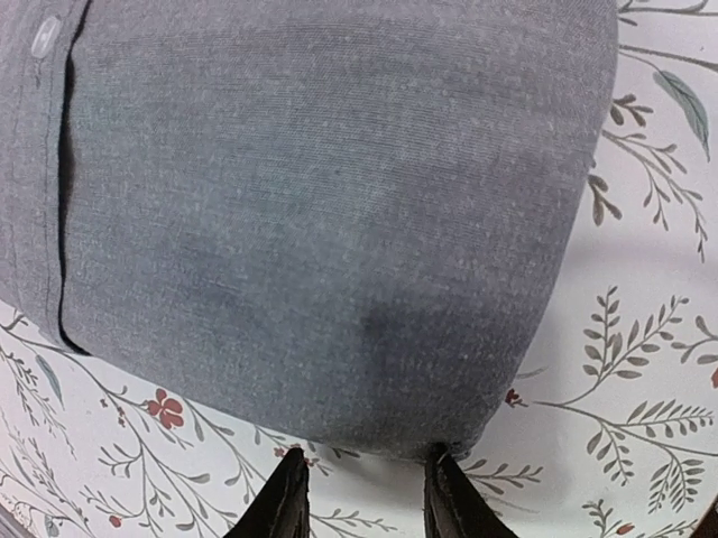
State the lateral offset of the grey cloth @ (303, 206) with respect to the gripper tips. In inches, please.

0.5 inches left

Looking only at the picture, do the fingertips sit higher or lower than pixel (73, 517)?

higher

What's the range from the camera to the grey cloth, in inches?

2.7 inches

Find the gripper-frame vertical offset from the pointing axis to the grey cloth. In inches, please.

2.7 inches up

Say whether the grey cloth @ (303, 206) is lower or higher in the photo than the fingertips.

higher

